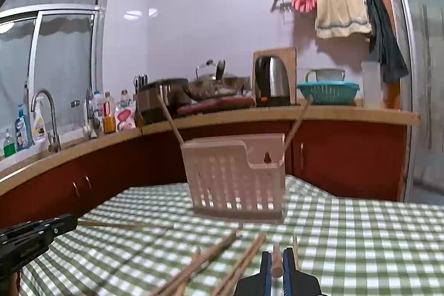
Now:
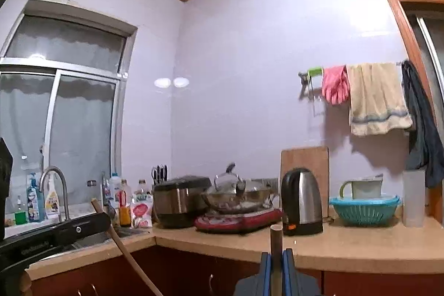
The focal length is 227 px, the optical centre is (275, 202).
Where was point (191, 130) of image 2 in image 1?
[168, 45]
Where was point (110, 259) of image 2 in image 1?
[101, 149]
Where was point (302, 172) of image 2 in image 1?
[272, 57]
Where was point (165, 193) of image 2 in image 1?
[148, 91]
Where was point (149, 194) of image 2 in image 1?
[131, 100]
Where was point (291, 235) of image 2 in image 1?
[263, 106]
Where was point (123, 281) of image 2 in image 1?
[113, 170]
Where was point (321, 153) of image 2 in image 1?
[289, 52]
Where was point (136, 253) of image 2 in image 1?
[124, 142]
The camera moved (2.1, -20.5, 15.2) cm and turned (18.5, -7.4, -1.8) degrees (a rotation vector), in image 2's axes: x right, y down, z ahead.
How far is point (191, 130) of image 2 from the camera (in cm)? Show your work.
Match in image 1: (168, 45)
Lens distortion: too large to triangulate
Depth by eye ≈ 148.6 cm
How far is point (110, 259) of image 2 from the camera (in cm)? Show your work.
Match in image 1: (101, 149)
Lens distortion: too large to triangulate
Depth by eye ≈ 67.9 cm
